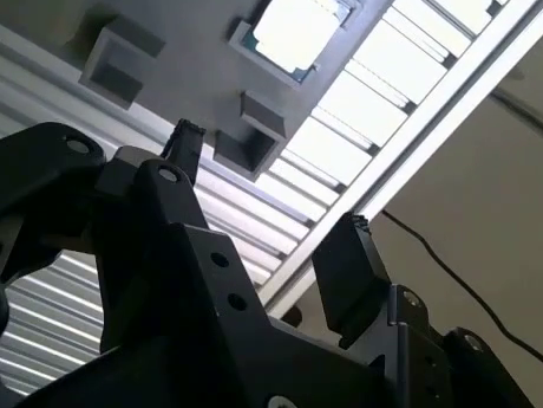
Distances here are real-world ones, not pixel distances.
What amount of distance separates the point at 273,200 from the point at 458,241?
1187 millimetres

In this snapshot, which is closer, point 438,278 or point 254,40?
point 254,40

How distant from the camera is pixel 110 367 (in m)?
0.065

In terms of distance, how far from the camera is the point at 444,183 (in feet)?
4.302

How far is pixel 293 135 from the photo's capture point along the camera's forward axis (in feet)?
1.104

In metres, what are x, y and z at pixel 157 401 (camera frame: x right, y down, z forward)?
(-0.016, 0.027, 0.063)

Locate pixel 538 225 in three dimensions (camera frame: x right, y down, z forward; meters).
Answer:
(0.784, 0.062, 1.389)

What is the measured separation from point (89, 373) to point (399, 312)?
0.231 ft

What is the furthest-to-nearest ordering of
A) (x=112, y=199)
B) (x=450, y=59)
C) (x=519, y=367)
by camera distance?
(x=519, y=367) > (x=450, y=59) > (x=112, y=199)

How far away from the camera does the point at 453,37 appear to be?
31.2 centimetres

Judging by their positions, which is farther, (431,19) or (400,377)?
(431,19)

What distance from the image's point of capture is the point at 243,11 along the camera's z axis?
290mm

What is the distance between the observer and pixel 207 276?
0.077 metres

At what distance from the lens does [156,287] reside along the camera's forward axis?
85mm

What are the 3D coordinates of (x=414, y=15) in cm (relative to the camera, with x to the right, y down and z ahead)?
(9.3, -12.1, 30.4)

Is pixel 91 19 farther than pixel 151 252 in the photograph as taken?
Yes

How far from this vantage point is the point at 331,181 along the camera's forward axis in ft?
1.207

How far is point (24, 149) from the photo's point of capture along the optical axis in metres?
0.091

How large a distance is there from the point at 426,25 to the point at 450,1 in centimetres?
1.9

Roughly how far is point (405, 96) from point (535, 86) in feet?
3.463

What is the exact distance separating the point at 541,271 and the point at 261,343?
5.417 feet

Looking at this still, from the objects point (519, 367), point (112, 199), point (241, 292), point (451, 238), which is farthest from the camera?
point (519, 367)

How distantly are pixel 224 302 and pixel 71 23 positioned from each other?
0.137 metres
